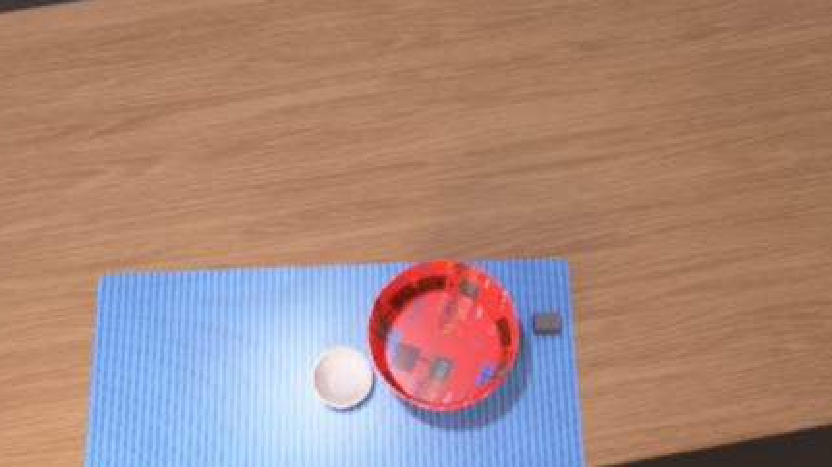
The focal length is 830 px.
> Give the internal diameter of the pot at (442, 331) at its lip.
19 cm
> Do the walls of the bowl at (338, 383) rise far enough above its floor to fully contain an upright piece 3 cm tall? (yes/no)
no
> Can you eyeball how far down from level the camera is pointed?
70°
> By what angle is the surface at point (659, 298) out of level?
0°
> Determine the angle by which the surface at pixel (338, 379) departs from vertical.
88°
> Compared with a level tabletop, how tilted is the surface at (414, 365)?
0°
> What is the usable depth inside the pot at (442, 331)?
9 cm
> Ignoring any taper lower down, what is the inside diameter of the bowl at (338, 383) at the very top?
8 cm
